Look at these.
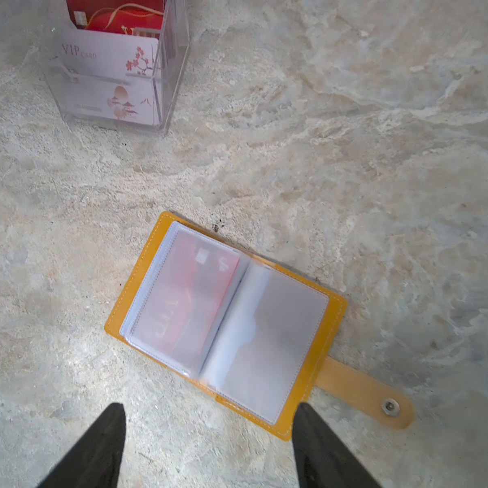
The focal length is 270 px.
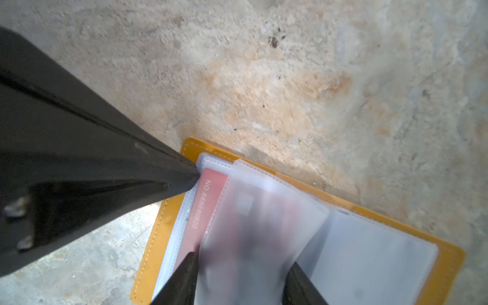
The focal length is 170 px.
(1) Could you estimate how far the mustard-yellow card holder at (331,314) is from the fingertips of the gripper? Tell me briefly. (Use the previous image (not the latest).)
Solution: I'd put it at 14.5 cm.
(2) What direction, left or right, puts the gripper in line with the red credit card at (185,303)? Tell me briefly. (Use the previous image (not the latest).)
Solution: Should be left.
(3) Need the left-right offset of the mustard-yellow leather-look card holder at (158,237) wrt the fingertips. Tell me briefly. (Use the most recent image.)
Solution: 4.8 cm left, more or less.
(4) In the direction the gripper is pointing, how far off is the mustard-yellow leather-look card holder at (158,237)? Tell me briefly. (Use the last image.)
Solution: That'd be 1.7 cm.
